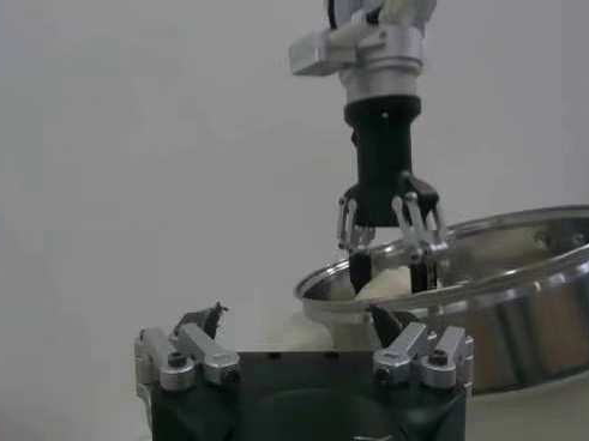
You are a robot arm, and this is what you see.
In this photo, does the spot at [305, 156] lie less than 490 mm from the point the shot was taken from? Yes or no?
no

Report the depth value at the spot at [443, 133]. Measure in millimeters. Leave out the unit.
725

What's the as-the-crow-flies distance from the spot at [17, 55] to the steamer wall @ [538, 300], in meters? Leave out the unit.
0.776

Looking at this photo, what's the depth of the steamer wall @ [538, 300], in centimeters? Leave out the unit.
25.2

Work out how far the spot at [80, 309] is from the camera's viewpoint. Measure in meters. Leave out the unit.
0.656

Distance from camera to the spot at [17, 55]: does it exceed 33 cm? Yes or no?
yes

